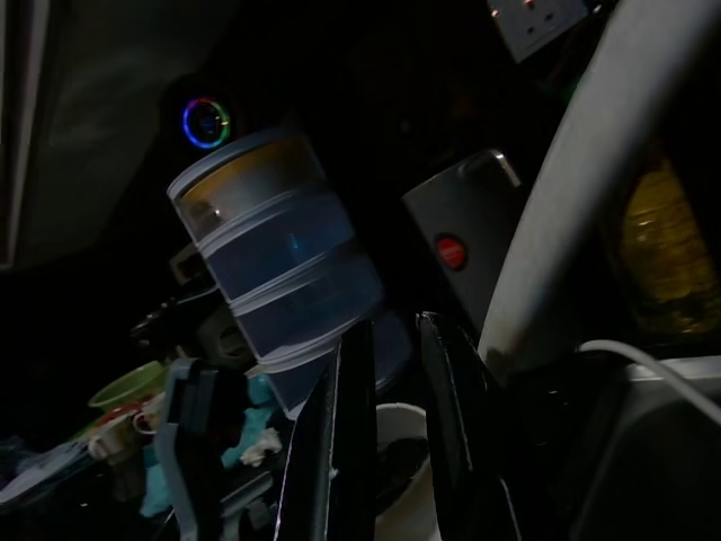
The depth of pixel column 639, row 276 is 46cm.
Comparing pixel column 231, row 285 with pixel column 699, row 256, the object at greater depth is pixel column 231, row 285.
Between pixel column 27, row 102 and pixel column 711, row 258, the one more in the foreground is pixel column 711, row 258.
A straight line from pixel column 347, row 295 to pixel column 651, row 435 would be 39cm long.
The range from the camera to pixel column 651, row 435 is 39cm.
